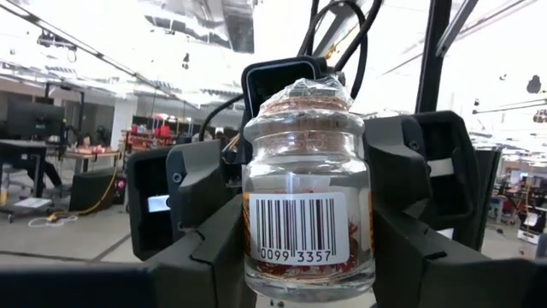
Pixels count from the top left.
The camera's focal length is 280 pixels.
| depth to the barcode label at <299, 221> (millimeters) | 76 |
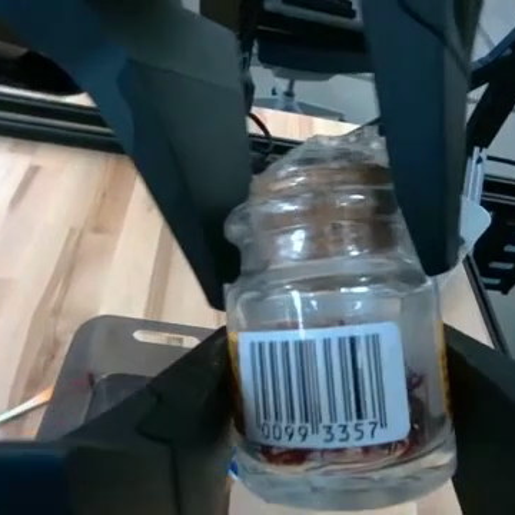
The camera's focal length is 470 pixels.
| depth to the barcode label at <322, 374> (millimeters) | 72 |
